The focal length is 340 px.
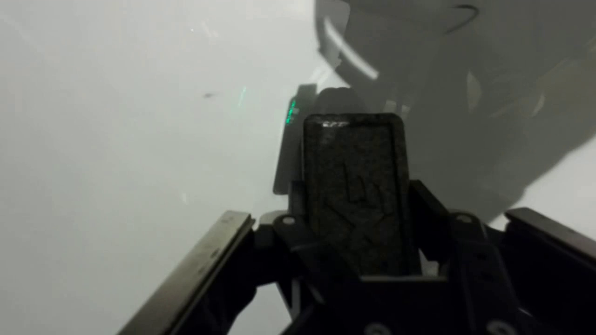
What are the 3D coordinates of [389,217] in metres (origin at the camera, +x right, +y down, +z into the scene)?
(0.040, 0.022, 0.148)

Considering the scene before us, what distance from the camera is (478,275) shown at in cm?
8.9

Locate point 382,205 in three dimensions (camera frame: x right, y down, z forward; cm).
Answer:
(3.7, 1.7, 15.0)

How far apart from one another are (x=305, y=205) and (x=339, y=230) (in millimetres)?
18

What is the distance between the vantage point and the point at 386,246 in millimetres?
143

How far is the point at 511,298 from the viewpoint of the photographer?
0.080 meters

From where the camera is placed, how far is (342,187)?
0.154 m

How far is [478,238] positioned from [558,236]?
27 mm

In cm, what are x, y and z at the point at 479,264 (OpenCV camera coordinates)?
(5.0, 2.7, 9.4)

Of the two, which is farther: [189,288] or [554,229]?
[554,229]

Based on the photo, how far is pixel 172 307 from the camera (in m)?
0.083

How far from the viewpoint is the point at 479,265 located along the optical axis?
0.093 metres

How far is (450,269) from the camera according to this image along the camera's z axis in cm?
10.3

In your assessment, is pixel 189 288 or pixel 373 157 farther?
pixel 373 157

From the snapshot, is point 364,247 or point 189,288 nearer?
point 189,288

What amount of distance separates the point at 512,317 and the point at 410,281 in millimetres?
27

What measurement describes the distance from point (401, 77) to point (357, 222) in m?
0.093

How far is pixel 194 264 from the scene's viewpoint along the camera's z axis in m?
0.098

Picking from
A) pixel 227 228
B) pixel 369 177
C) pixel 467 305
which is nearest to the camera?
pixel 467 305

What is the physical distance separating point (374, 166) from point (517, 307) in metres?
0.089

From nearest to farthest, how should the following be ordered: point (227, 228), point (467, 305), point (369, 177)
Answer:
point (467, 305), point (227, 228), point (369, 177)

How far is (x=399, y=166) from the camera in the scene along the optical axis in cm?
15.9

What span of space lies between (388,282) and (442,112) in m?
0.132
